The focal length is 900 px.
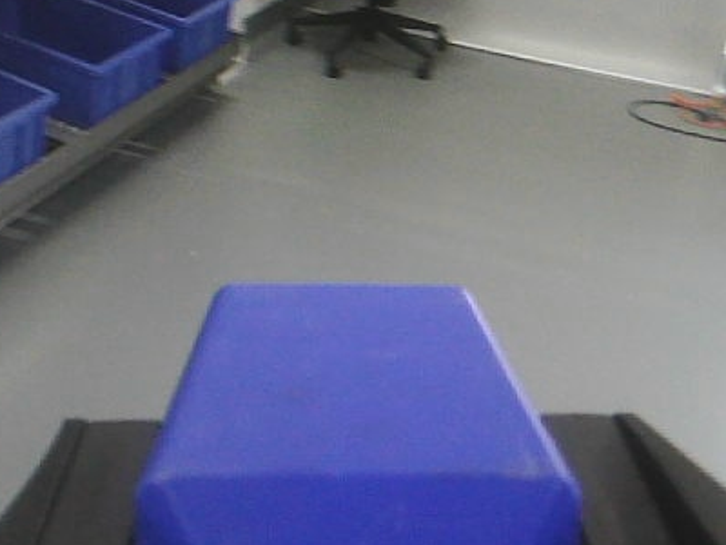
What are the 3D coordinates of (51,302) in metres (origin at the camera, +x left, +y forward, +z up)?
(0.639, 1.840, -0.061)

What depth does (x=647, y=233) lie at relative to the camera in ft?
7.412

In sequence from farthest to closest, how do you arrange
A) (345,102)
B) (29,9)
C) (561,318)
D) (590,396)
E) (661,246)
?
(345,102)
(29,9)
(661,246)
(561,318)
(590,396)

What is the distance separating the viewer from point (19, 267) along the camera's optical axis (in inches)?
76.16

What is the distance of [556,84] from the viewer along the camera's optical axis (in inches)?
122.41

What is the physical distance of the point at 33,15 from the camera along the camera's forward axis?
2403 millimetres

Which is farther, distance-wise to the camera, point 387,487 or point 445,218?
point 445,218

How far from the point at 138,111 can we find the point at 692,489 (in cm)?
234.9

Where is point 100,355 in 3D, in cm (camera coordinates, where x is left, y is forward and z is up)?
(50.1, 171.4, -15.7)

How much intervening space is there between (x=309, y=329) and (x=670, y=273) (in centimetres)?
213.0

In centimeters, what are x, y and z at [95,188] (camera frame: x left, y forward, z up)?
(68.0, 226.1, 21.5)

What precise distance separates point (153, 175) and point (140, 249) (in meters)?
0.373

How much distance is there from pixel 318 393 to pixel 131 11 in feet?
8.322

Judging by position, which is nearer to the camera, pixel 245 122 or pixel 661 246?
pixel 661 246

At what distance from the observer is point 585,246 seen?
2190 millimetres

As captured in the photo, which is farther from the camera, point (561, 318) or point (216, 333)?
point (561, 318)

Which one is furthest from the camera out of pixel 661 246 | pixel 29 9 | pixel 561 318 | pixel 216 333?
pixel 29 9

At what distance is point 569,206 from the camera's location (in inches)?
92.67

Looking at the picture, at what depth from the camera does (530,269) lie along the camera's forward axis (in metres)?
2.079

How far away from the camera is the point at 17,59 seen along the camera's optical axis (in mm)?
2123

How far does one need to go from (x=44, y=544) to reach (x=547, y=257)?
82.53 inches

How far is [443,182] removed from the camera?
2.428 meters

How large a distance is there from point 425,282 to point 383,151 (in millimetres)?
677
